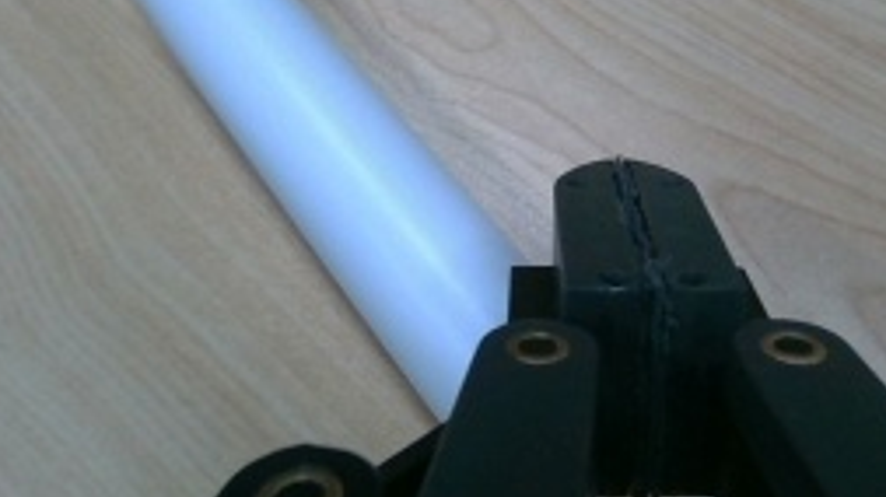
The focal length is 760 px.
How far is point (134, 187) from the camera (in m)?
0.14
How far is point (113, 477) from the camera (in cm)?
12.2
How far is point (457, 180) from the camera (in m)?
0.14
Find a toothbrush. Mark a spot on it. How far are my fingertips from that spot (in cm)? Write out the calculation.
Where the fingertips would meet: at (611, 218), depth ≈ 11.2 cm
Toothbrush: at (414, 253), depth ≈ 10.0 cm
Ahead = object depth − fingertip depth = 10.0 − 11.2 = -1.2 cm
Right of the fingertips ≈ -2.7 cm
Down from the fingertips ≈ 0.4 cm
Distance = √(ahead² + right² + down²) = √((-1.2)² + (-2.7)² + 0.4²) = 3.0 cm
